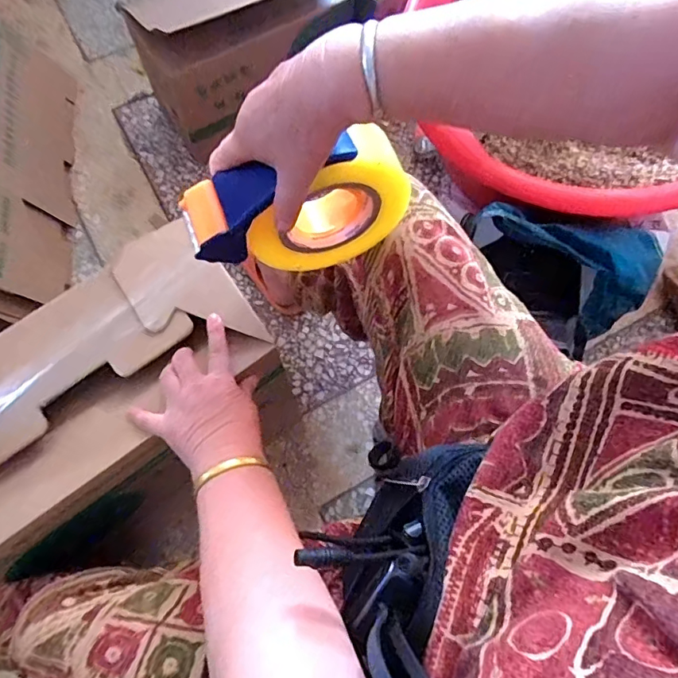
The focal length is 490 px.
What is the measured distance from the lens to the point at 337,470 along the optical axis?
0.844 meters

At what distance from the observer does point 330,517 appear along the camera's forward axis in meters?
0.814

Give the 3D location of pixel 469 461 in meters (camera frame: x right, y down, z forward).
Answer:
(0.096, 0.090, 0.358)

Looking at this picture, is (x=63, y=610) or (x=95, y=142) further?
(x=95, y=142)

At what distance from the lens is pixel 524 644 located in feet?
0.737

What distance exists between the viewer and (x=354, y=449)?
2.819 feet

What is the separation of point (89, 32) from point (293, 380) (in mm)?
999

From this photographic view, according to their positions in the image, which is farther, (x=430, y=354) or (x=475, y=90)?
(x=430, y=354)

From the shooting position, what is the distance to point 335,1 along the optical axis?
0.905 metres

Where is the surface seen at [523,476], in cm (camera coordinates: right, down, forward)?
(11.9, 8.9, 31.5)

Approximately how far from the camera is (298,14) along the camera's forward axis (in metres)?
0.889

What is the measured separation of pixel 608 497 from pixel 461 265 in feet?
0.897

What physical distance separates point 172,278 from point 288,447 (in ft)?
1.423

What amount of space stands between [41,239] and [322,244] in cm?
68.6

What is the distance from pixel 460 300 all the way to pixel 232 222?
0.727 ft

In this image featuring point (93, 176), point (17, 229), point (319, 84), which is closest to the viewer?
point (319, 84)

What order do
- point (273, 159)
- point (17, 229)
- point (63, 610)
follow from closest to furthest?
point (273, 159)
point (63, 610)
point (17, 229)

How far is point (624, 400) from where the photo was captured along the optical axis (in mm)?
281

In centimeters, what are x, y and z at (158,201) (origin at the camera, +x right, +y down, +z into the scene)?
(-37.3, -28.4, 100.8)

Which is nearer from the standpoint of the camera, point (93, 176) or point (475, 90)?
point (475, 90)

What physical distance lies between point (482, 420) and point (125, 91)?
109.6 centimetres

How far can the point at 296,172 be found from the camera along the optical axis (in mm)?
339

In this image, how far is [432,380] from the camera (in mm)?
472
